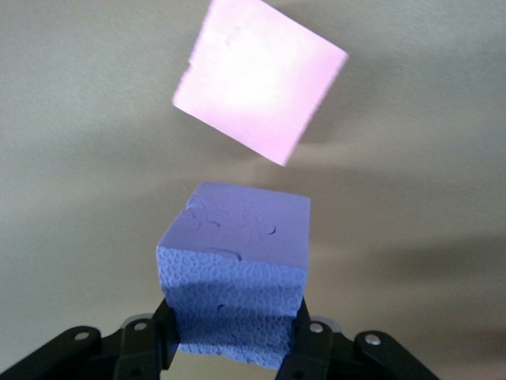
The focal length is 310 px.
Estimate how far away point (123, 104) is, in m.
0.212
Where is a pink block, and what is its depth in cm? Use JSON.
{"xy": [261, 73], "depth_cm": 13.8}
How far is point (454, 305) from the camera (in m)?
0.239
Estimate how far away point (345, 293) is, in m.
0.247
